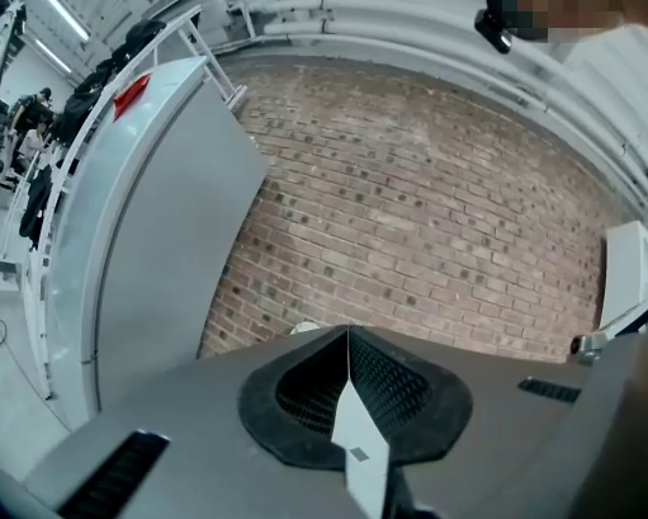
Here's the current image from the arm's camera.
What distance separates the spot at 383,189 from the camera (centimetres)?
approx. 77.4 cm

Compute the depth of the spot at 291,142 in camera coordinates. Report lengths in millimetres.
approx. 876 mm

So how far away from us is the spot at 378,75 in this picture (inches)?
approx. 33.0 in

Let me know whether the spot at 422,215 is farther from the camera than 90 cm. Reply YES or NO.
NO

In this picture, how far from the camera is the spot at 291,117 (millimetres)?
approx. 896 mm

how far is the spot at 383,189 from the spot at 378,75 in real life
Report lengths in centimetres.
approx. 83.8 cm

